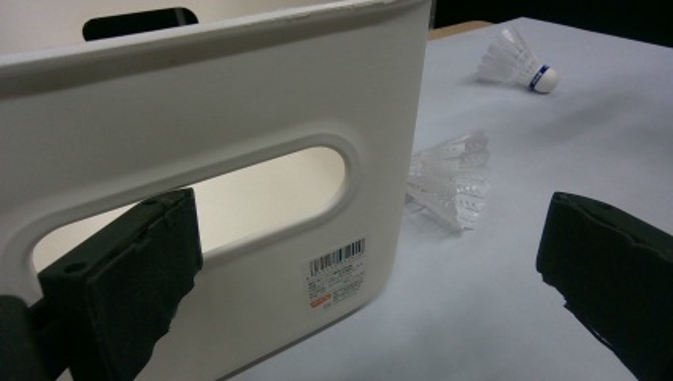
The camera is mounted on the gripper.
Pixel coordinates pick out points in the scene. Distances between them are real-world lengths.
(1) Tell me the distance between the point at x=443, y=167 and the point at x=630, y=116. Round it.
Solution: 26 cm
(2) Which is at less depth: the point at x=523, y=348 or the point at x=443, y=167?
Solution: the point at x=523, y=348
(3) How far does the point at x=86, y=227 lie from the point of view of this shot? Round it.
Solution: 22 cm
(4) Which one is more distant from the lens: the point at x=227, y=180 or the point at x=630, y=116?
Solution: the point at x=630, y=116
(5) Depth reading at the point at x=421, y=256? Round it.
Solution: 22 cm
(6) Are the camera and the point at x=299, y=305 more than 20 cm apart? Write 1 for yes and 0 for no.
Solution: 0
